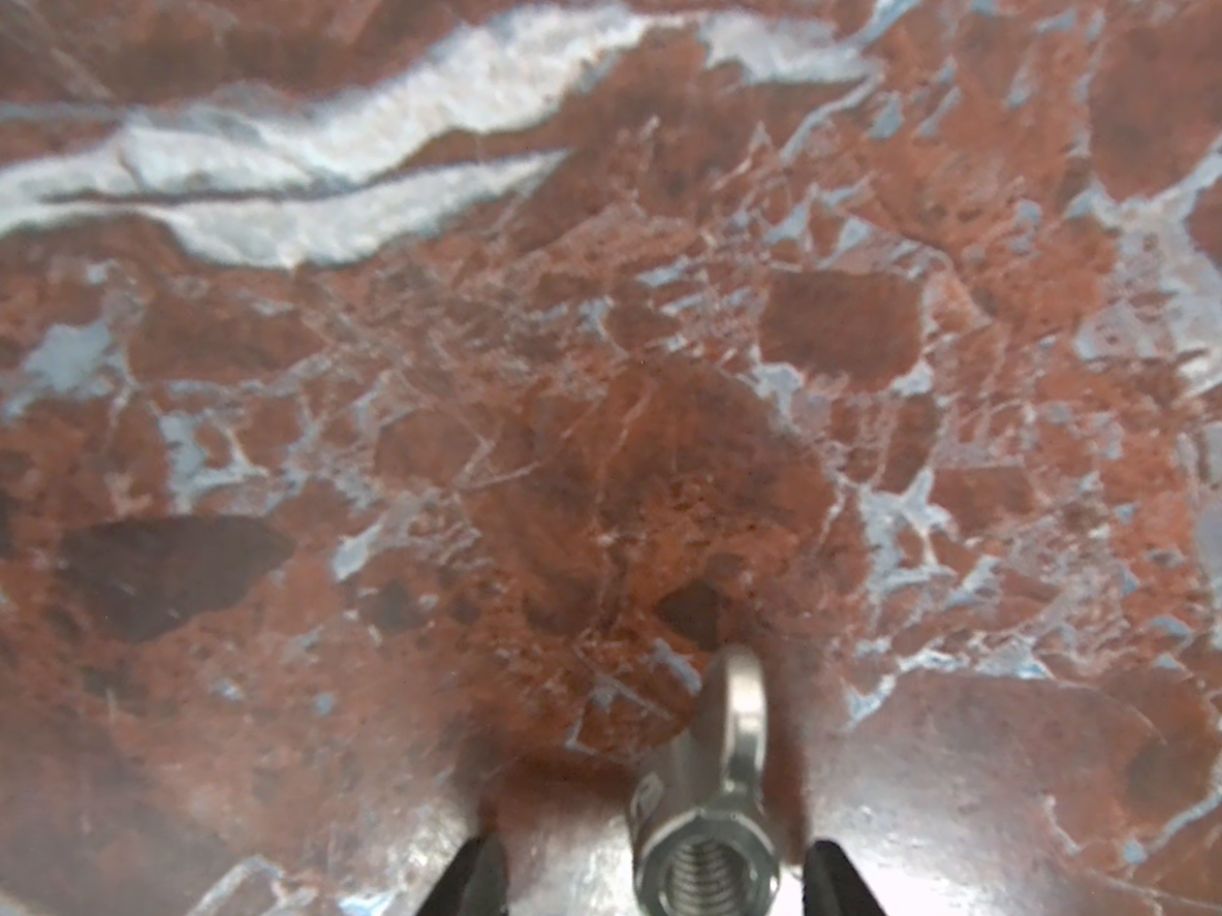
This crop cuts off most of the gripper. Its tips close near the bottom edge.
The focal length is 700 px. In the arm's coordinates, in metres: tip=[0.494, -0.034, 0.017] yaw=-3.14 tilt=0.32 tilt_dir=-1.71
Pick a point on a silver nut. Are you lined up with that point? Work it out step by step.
Silver nut: pixel (703, 849)
Going straight down, the gripper lands at: (656, 890)
Error right in the picture ≈ 0.006 m
Error up in the picture ≈ 0.009 m
Picture right, in the arm's axes = (cos(yaw), sin(yaw)) = (cos(-3.14), sin(-3.14)) = (-1.000, -0.002)
Picture up, in the arm's axes = (-sin(yaw), cos(yaw)) = (0.002, -1.000)
Move = error right * picture right + error up * picture up = 0.006 * (-1.000, -0.002) + 0.009 * (0.002, -1.000) = (-0.006, -0.009) m
Goal = tip + move = (0.494, -0.034) + (-0.006, -0.009) = (0.488, -0.043) m
Distance to move = sqrt((-0.006)^2 + (-0.009)^2) = 0.011 m
Lined up (within 0.02 m)? 0.011 < 0.02, so yes
